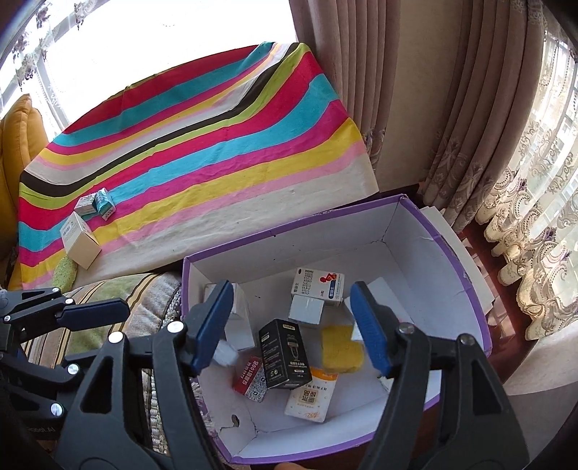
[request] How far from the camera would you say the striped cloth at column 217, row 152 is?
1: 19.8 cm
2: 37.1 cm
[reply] 2
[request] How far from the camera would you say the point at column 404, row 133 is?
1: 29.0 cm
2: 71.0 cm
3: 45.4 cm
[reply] 2
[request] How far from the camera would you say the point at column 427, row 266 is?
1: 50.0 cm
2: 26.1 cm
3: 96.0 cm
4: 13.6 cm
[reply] 2
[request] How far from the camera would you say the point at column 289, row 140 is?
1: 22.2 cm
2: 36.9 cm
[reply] 2
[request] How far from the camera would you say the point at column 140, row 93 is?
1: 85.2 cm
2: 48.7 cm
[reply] 2
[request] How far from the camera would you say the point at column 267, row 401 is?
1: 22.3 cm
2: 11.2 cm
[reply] 1
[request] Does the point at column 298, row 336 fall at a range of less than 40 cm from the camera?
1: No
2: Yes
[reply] 2
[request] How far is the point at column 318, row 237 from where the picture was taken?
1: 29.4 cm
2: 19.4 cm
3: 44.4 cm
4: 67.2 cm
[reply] 1
